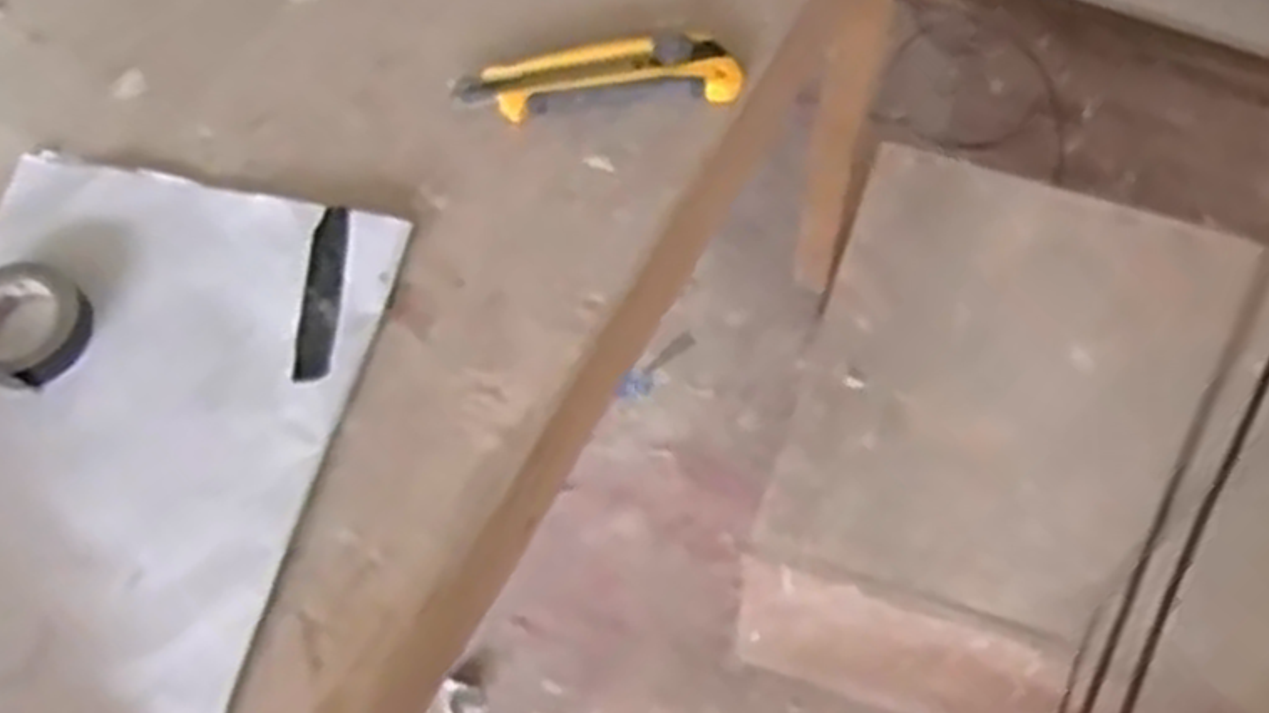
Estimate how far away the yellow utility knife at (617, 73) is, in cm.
66.4
